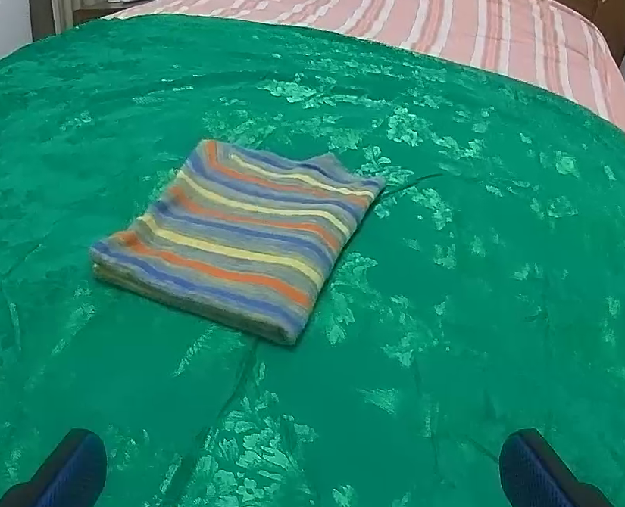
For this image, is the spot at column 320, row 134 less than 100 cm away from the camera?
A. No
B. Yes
B
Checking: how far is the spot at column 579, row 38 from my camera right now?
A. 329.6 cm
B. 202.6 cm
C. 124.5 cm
C
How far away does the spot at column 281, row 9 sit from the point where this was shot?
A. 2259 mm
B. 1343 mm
B
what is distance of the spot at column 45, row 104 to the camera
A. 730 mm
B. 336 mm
A
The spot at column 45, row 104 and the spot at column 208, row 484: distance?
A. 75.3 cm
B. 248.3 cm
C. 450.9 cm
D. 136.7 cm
A
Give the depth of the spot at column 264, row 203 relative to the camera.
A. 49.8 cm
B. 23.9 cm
A
